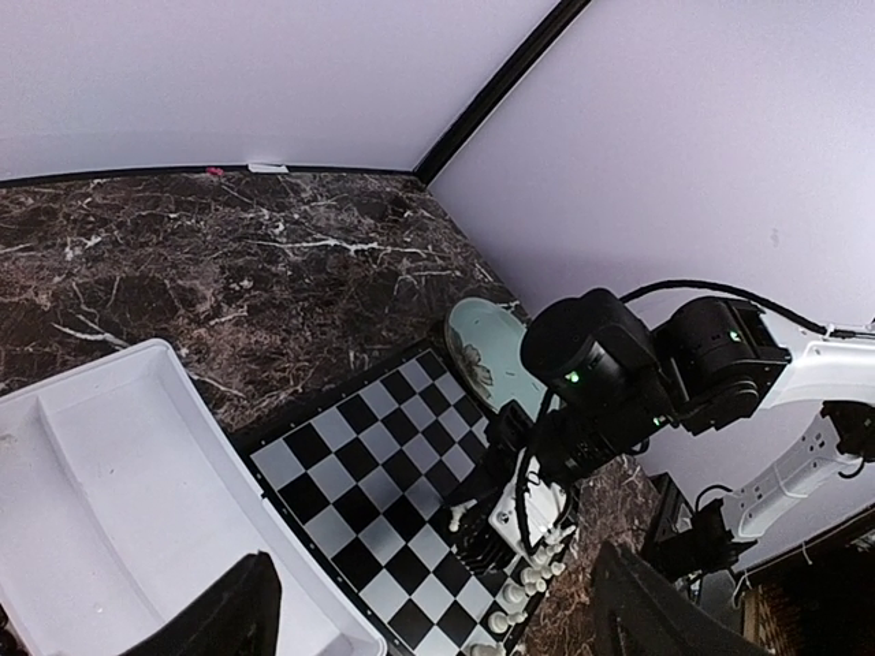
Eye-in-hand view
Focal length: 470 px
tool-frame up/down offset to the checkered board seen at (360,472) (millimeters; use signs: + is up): -170
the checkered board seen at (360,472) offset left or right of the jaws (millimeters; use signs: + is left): 58
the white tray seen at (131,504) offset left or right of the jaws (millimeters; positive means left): 197
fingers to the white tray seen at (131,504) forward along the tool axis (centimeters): 12
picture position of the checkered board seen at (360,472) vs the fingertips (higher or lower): higher
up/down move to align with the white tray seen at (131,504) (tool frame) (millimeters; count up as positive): -122
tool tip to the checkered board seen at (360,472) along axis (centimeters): 23
